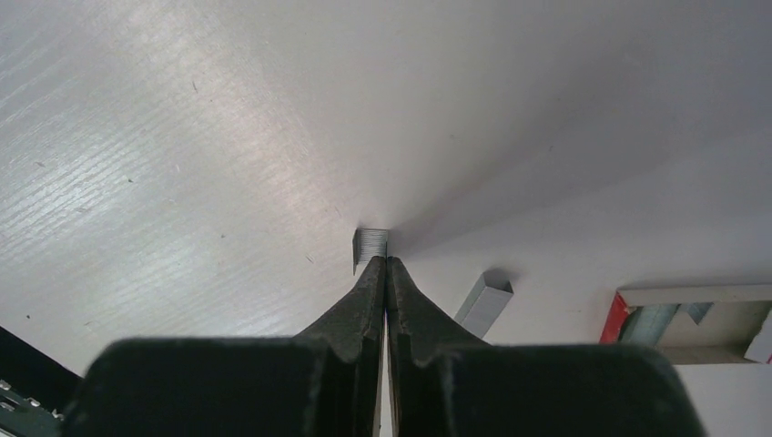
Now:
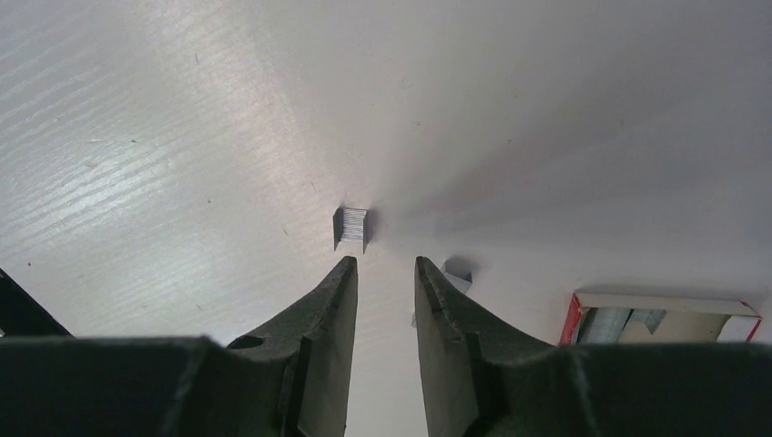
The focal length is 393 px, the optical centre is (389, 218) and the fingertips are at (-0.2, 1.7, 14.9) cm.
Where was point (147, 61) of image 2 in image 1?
[136, 93]
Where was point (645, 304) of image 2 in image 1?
[692, 297]
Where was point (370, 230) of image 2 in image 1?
[392, 250]
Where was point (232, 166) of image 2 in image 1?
[245, 198]
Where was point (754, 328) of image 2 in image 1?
out of view
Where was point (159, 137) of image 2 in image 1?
[160, 175]
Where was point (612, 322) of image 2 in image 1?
[655, 315]
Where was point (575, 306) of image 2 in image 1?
[620, 304]
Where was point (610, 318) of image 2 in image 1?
[653, 310]
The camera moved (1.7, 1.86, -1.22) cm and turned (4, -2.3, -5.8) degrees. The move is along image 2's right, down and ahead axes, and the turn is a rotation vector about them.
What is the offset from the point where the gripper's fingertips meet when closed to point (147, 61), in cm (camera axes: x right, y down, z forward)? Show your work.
Match in image 1: (136, 93)
Lens distortion: small
Without the rotation = (136, 93) rotated by (-4, 2.3, 5.8) degrees = (175, 102)
Shift in y = 102 − 61 = 41 px
Pixels from centre = 102 − 218 = -116 px
Depth = (focal length × move down − pixels from centre × move ahead) / shift = (393 × 1.86 − (-116) × (-1.22)) / 41 = (730.98 − 141.52) / 41 = 589.46 / 41 = 14.4 cm
Right of the camera = (x − centre x) × depth / focal length = (147 − 389) × 14.4 / 393 = -8.9 cm
Down from the camera = (y − centre y) × depth / focal length = (61 − 218) × 14.4 / 393 = -5.8 cm
Offset = (right, down, depth) − fingertips = (-8.9, -5.8, 14.4) − (-0.2, 1.7, 14.9) = (-8.7, -7.5, -0.5) cm
Is that point where the fingertips would close? no
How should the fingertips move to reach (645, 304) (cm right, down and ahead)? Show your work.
Match in image 1: (692, 297)
Lens distortion: small
Without the rotation = (692, 297) rotated by (-4, 2.3, 5.8) degrees = (713, 362)
Shift in x = 713 − 645 = 68 px
Pixels from centre = 713 − 389 = 324 px
Depth = (focal length × move right − pixels from centre × move ahead) / shift = (393 × 1.7 − 324 × (-1.22)) / 68 = (668.1 − (-395.28)) / 68 = 1063.38 / 68 = 15.6 cm
Right of the camera = (x − centre x) × depth / focal length = (645 − 389) × 15.6 / 393 = 10.2 cm
Down from the camera = (y − centre y) × depth / focal length = (304 − 218) × 15.6 / 393 = 3.4 cm
Offset = (right, down, depth) − fingertips = (10.2, 3.4, 15.6) − (-0.2, 1.7, 14.9) = (10.4, 1.7, 0.7) cm
Is that point where the fingertips would close? no
